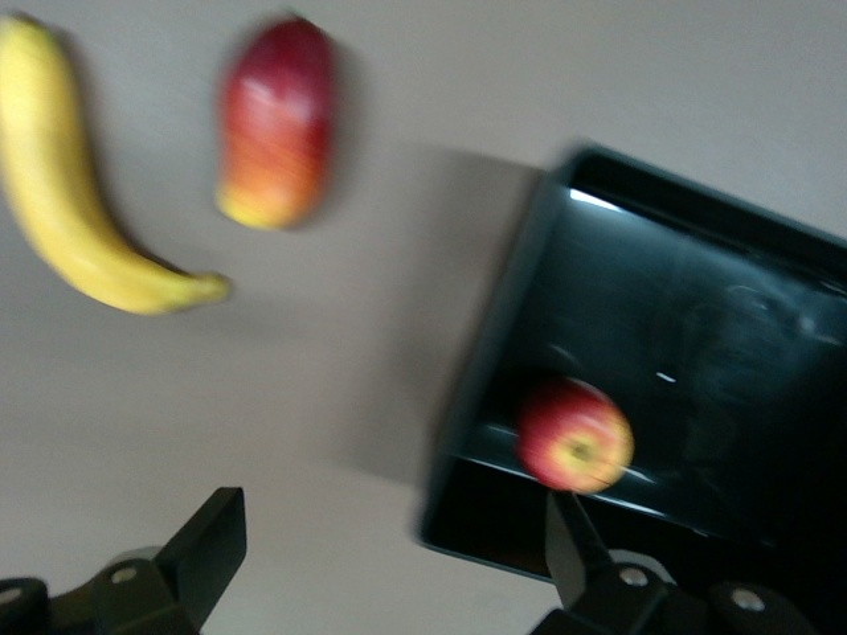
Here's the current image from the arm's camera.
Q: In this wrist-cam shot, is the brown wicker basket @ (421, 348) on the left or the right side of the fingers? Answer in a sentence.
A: I don't see any brown wicker basket in this image.
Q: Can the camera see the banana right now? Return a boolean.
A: true
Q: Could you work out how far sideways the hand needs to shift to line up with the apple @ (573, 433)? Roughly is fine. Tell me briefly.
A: About 4 inches to the right, I think.
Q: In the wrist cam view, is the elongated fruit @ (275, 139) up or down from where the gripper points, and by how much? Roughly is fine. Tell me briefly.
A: Move 6 inches up.
